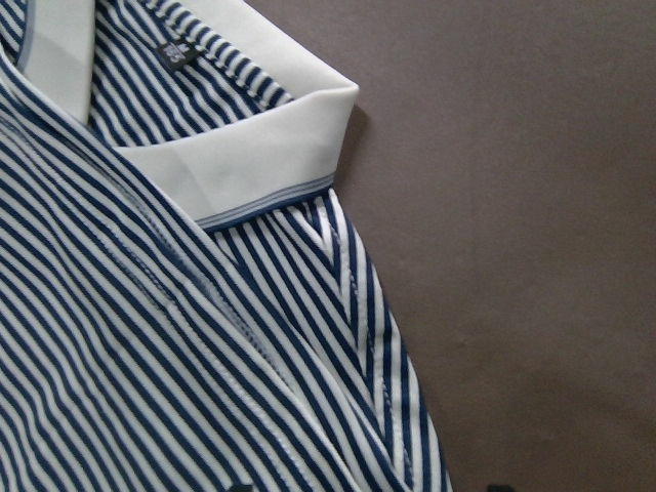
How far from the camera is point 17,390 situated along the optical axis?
0.19 meters

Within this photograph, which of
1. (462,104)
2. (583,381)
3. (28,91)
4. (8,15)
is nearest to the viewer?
(583,381)

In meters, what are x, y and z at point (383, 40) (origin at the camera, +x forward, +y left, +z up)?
(0.192, -0.022, 0.083)

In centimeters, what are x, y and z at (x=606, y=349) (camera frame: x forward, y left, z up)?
(15.5, -9.1, -3.4)

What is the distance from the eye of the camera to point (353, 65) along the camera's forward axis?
0.632 ft

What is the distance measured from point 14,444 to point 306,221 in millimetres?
147

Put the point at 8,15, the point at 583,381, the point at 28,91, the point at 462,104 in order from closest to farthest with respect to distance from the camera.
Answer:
the point at 583,381 → the point at 462,104 → the point at 28,91 → the point at 8,15

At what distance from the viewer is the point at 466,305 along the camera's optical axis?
16.6cm

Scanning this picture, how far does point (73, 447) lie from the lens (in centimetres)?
18.1

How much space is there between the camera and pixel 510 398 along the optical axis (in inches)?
6.21

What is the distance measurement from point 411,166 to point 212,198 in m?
0.08

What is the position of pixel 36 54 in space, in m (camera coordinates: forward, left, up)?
(0.218, 0.135, 0.088)

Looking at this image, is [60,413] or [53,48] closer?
[60,413]

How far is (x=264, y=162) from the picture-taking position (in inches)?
7.08

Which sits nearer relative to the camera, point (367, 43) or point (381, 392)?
point (381, 392)

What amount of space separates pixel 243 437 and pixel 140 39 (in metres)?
0.17

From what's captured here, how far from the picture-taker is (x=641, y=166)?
0.16 m

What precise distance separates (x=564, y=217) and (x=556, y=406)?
0.209 ft

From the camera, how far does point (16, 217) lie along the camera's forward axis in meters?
0.21

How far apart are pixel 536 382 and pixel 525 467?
0.089ft

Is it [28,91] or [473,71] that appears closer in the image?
[473,71]

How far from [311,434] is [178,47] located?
16.4 cm

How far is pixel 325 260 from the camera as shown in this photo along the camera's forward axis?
0.17m
